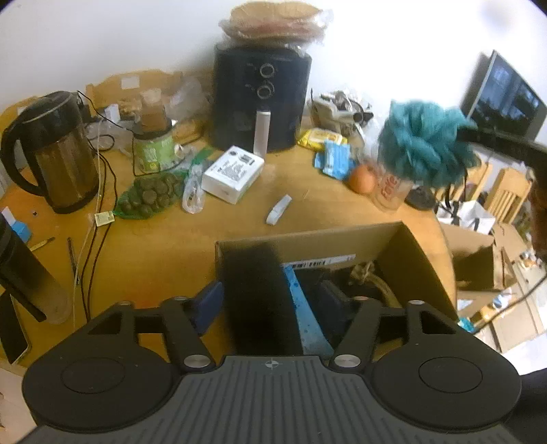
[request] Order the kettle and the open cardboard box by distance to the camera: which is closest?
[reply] the open cardboard box
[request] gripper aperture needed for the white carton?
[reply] about 9.4 cm
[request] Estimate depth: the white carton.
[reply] about 52.8 cm
